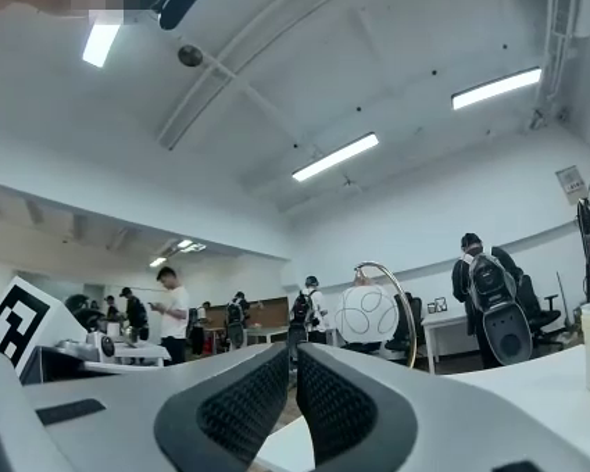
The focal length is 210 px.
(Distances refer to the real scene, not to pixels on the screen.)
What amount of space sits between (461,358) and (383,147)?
10.745ft

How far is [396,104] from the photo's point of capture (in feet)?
7.436

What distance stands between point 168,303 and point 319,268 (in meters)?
2.610

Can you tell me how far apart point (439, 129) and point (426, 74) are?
948 millimetres

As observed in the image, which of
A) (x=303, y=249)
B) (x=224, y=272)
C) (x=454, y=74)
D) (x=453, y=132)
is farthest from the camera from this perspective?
(x=224, y=272)

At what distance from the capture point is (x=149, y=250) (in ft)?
19.689

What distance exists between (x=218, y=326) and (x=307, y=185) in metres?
4.285

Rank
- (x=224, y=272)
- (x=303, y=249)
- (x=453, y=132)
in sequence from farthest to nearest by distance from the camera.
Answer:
(x=224, y=272) → (x=303, y=249) → (x=453, y=132)

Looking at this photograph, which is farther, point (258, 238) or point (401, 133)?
point (258, 238)

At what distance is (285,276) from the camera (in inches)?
163.78

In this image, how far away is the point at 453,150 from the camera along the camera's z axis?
269.7cm

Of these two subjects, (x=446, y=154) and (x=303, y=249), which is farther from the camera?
(x=303, y=249)

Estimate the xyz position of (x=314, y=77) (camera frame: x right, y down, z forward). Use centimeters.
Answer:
(21.4, -174.9, 198.6)

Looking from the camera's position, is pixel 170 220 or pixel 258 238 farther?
pixel 258 238

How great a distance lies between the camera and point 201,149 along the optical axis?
2.805m

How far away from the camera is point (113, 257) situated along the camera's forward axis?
17.107 ft

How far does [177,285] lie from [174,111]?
205.7 centimetres

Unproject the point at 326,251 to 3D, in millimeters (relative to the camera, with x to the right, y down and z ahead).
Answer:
(594, 299, 3866)

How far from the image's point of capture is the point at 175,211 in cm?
250.7

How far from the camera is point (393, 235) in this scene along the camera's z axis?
10.494 feet

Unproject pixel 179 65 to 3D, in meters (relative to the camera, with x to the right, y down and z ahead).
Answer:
(-1.191, -1.769, 1.666)

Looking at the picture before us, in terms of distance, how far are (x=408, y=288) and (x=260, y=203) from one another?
9.588 feet

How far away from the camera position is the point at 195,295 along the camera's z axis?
240.56 inches
